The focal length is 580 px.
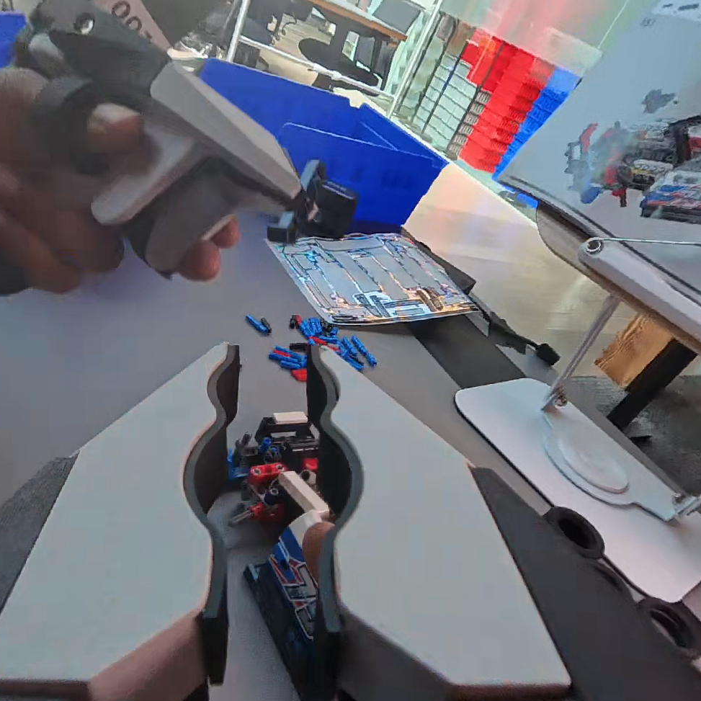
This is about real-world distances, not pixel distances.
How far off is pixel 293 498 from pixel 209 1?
9.83 inches

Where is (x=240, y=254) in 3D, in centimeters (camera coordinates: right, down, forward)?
(-11.7, -9.3, 59.1)

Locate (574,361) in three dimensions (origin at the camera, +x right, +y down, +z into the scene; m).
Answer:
(0.188, 0.015, 0.537)

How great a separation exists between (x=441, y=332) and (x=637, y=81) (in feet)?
0.87

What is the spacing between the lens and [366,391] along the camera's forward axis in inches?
4.51

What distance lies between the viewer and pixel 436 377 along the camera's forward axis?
0.56 meters

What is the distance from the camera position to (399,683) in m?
0.07

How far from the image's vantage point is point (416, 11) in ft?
11.72

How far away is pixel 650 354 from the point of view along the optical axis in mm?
2585

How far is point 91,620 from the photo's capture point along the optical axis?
63 millimetres

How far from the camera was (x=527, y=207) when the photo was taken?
5.02m

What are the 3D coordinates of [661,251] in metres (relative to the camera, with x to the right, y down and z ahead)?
(0.210, -0.064, 0.444)

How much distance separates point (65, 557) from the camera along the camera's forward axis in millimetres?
71

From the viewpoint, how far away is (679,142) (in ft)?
1.51
